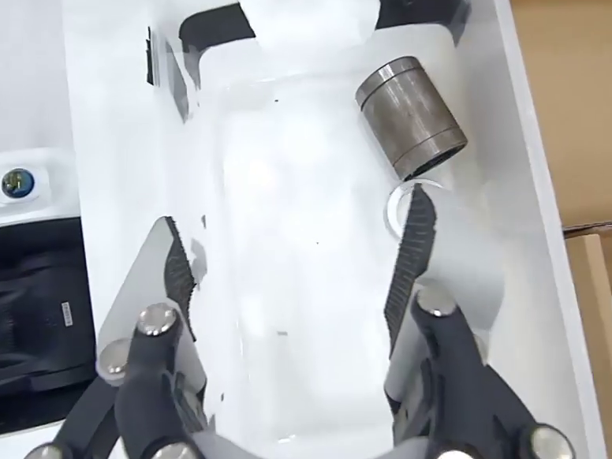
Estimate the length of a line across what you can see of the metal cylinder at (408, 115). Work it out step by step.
Real size ≈ 4.9 cm
Edges: (376, 135), (441, 97)
Size in pixels = √((441 - 376)² + (135 - 97)²) = 75 px
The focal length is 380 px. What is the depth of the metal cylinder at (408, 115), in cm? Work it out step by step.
Distance = focal length × real size / size in pixels = 380 × 4.9 / 75 = 24.8 cm
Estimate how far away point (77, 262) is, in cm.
65.9
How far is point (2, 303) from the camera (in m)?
0.59
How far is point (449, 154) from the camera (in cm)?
26.7
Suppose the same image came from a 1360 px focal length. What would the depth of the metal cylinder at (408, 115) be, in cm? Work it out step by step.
Distance = focal length × real size / size in pixels = 1360 × 4.9 / 75 = 88.9 cm
